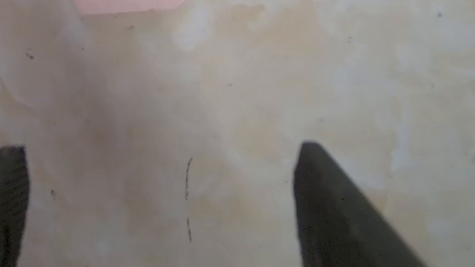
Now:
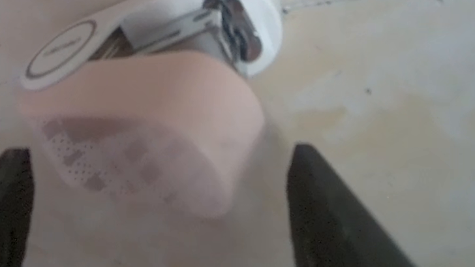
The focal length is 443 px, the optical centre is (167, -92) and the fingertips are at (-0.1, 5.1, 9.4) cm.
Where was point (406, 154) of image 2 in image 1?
[299, 43]
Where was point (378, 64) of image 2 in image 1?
out of view
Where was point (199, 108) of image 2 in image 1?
out of view
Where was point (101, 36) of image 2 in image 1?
out of view
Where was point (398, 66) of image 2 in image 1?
out of view
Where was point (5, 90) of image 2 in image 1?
out of view
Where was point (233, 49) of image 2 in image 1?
out of view
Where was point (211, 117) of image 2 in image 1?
out of view
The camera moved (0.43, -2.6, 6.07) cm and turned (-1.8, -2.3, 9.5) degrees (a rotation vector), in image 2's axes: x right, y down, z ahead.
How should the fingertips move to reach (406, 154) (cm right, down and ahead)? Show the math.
Same point in image 1: (299, 43)
Lens distortion: small
With the camera's turn undone = (299, 43) rotated by (1.8, 2.3, -9.5) degrees = (337, 5)
Disparity in y = 5 - 154 = -149 px
Pixels from centre = 5 - (-92) = 97 px
Depth = (focal length * move down - pixels from centre * move ahead) / disparity = (443 * (-2.6) - 97 * 6.07) / (-149) = (-1151.8 - 588.79) / (-149) = -1740.59 / (-149) = 11.7 cm
Right of the camera: about 6.3 cm
Down from the camera: about 6.1 cm
From the fingertips = (right, down, depth) - fingertips = (6.3, 6.1, 11.7) - (-0.1, 5.1, 9.4) = (6.4, 1.0, 2.3) cm
If I closed now, would that point be between the fingertips? no
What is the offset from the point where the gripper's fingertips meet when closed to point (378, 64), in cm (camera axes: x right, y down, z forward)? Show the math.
Same point in image 1: out of view, so can't triangulate
Depth by eye: about 11.1 cm
Right of the camera: about 5.3 cm
Down from the camera: about 3.7 cm
From the fingertips = (right, down, depth) - fingertips = (5.3, 3.7, 11.1) - (-0.1, 5.1, 9.4) = (5.4, -1.4, 1.7) cm
If I closed now, would that point be between the fingertips? no
